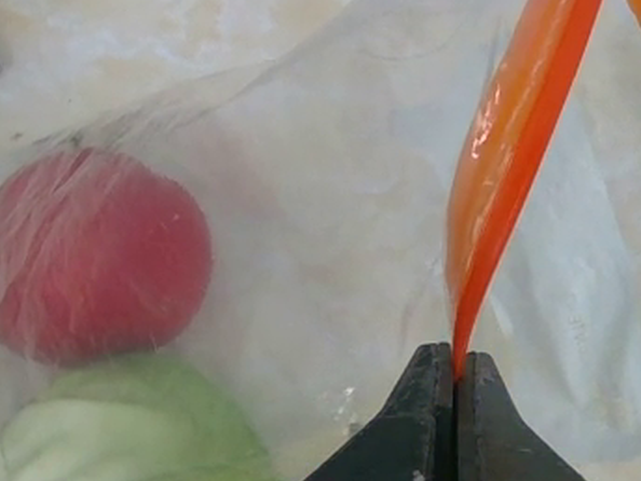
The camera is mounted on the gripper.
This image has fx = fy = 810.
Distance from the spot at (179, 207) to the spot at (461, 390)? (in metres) 0.200
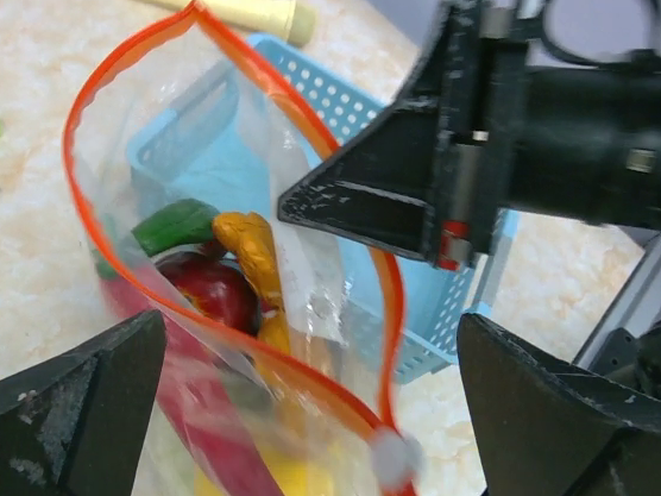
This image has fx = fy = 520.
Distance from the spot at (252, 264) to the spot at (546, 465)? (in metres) 0.176
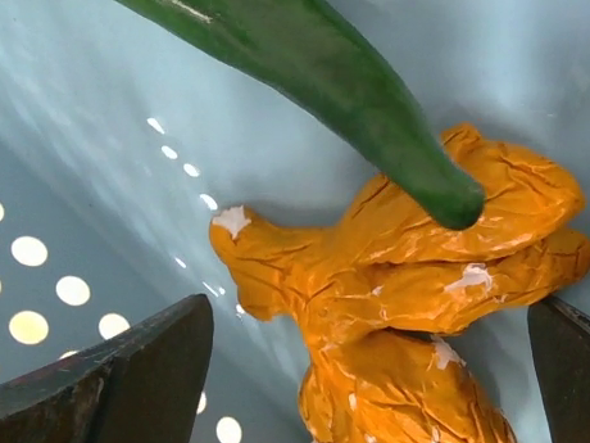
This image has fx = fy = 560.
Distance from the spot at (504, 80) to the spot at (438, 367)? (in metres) 0.071
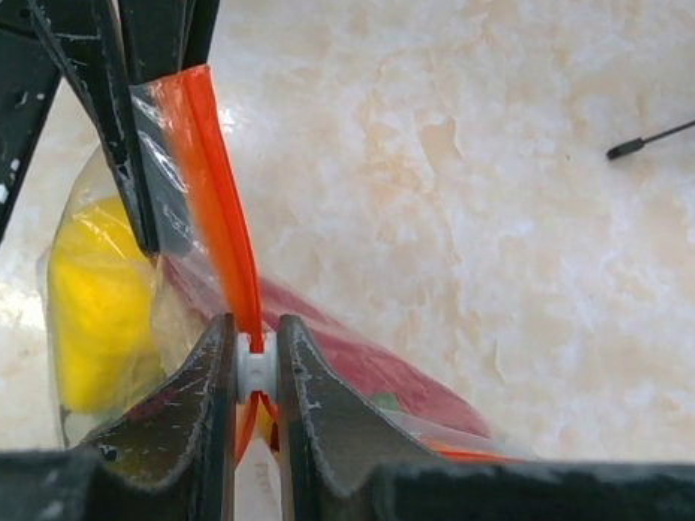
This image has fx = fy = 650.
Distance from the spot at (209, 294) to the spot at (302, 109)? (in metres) 0.280
